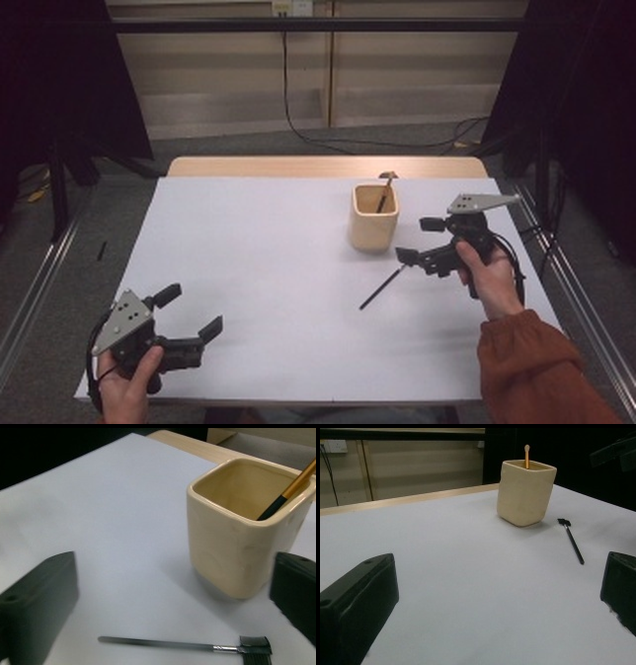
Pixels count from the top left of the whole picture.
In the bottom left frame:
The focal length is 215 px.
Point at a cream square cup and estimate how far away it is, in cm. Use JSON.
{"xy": [244, 524], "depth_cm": 14.9}
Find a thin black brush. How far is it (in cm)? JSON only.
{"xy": [185, 644], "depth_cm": 20.3}
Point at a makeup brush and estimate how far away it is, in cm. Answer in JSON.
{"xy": [302, 478], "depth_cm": 16.7}
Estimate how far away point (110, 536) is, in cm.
32.4
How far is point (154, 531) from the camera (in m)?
0.32
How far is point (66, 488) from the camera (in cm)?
44.3
